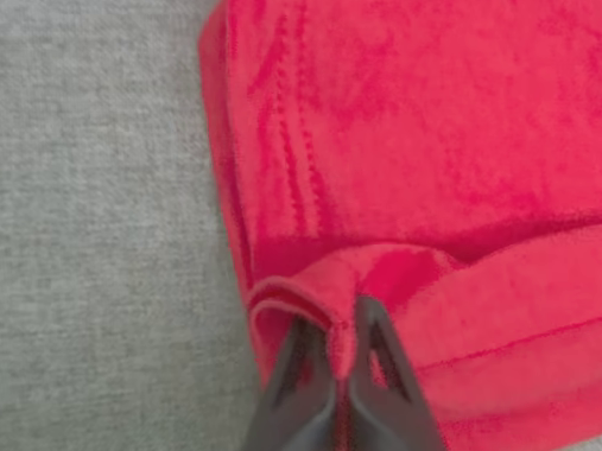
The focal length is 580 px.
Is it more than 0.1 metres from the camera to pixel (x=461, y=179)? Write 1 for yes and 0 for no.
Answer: 1
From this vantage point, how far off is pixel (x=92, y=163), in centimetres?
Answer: Approximately 12.1 centimetres.
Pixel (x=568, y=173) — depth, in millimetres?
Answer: It's about 143 millimetres away.
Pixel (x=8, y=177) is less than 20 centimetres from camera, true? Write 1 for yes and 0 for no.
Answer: 1
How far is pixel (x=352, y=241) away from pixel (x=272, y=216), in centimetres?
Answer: ~1.9 centimetres
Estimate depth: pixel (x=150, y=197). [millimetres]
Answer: It's about 122 millimetres away.
